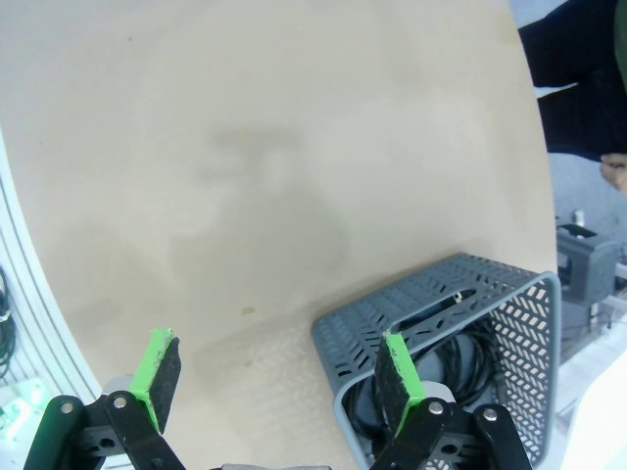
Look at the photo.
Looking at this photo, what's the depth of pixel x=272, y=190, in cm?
31.5 cm
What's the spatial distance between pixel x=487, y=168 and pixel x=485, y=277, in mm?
133 mm
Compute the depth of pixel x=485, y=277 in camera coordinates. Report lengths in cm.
29.4 cm
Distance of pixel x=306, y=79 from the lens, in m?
0.304 m
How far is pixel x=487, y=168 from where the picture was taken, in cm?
35.6 cm
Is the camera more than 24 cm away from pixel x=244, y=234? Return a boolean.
true
